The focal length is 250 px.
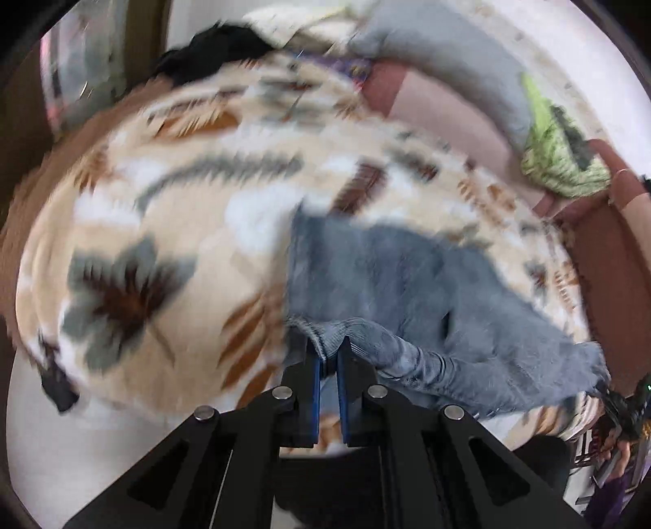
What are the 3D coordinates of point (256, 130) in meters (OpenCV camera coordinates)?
(-0.104, -0.229, 0.322)

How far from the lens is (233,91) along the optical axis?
1.243 feet

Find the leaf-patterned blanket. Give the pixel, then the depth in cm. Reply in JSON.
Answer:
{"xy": [171, 212], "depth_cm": 21.5}

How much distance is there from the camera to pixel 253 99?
0.339 m

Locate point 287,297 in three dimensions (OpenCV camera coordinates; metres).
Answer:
(-0.031, 0.015, 0.207)

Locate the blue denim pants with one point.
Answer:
[391, 277]

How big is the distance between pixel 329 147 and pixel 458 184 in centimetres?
30.4

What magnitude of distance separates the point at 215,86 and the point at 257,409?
0.592 metres

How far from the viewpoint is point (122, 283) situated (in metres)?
0.168

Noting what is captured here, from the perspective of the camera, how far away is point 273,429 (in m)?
0.061

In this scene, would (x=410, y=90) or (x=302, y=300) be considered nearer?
(x=302, y=300)

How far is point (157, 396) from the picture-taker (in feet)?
0.478

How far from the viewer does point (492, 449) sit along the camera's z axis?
1.76 inches

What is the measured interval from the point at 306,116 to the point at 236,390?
0.443m

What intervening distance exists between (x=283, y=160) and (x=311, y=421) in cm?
31.4

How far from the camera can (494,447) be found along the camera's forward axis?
4.5 cm

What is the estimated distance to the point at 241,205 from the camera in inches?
9.66

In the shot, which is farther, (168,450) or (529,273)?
(529,273)

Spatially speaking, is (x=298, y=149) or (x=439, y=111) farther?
(x=439, y=111)
